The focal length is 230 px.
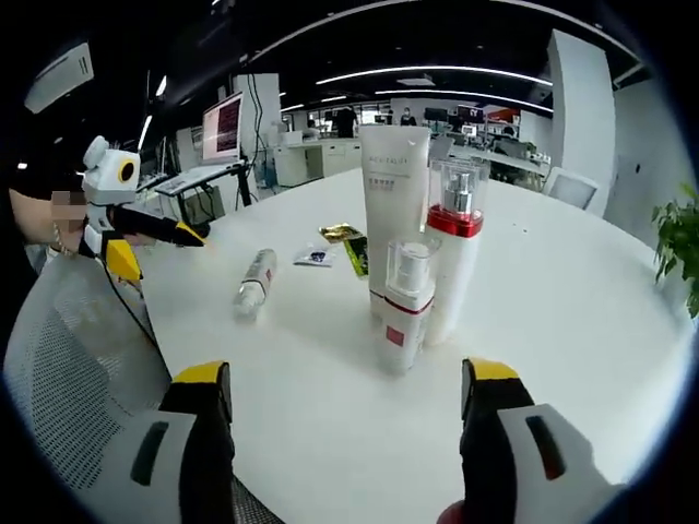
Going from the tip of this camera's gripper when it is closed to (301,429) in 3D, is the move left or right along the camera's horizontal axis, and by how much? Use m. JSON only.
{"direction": "left", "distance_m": 0.046}

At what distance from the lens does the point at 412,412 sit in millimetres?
151

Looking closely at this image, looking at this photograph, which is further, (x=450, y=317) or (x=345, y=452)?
(x=450, y=317)

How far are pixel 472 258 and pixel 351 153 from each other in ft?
9.403

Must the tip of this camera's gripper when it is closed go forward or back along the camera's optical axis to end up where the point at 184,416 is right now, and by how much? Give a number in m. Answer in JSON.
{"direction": "back", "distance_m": 0.074}

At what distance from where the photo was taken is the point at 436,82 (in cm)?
439.6

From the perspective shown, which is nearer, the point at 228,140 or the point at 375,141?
the point at 375,141

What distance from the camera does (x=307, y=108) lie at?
4.937m

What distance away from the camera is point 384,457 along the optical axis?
0.120m

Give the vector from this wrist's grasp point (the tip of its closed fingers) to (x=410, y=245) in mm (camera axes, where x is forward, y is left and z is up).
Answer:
(5, -26, 66)

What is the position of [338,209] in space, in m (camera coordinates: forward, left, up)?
(0.552, 0.020, 0.130)

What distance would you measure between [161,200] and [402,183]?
1.772 m

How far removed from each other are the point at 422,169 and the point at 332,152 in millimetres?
3042

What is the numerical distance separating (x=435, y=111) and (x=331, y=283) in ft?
19.963

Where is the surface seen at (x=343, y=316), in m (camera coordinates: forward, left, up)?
(0.253, 0.003, -0.060)

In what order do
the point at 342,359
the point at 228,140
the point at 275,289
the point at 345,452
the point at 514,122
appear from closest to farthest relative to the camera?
the point at 345,452, the point at 342,359, the point at 275,289, the point at 228,140, the point at 514,122

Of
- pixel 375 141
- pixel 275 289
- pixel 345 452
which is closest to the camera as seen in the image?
pixel 345 452

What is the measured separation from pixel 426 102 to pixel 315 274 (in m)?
6.408

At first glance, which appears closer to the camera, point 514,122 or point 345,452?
point 345,452

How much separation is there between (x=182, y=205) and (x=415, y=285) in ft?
5.522

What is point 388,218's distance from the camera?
0.182 m

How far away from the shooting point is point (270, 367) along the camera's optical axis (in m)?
0.198

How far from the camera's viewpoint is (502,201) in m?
0.580

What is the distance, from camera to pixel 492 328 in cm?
21.1

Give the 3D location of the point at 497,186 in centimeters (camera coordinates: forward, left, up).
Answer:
(74.0, -60.4, 30.5)

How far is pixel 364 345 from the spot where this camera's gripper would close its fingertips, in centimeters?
9.2

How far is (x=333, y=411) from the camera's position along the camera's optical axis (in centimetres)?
15.9
